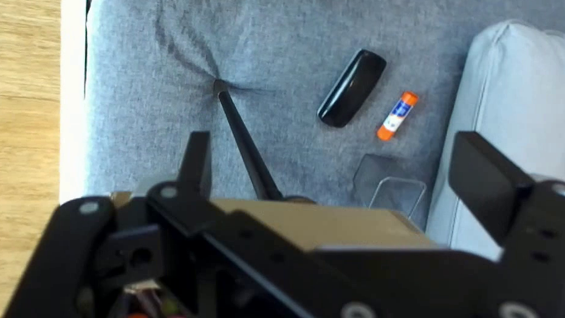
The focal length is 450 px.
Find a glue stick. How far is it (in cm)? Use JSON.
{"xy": [407, 100], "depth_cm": 86.4}
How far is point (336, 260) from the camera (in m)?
0.094
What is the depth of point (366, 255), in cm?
9.5
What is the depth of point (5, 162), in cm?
121.8
